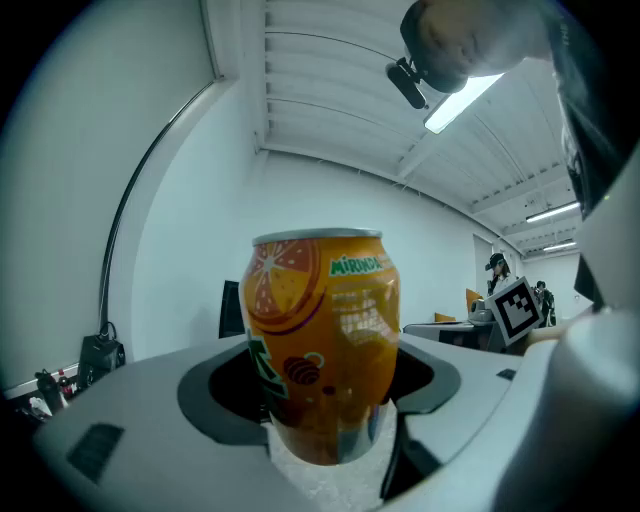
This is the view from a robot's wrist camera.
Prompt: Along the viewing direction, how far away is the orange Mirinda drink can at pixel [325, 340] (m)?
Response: Close to 0.062 meters.

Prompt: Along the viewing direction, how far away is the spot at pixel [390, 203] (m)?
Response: Close to 2.044 meters.

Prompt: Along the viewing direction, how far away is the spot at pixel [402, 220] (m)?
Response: Close to 2.038 meters.

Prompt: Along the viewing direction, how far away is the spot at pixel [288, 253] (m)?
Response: Close to 0.068 meters.

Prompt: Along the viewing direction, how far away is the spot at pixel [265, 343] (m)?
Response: Close to 0.067 meters.

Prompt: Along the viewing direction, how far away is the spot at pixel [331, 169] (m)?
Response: Close to 1.943 meters.

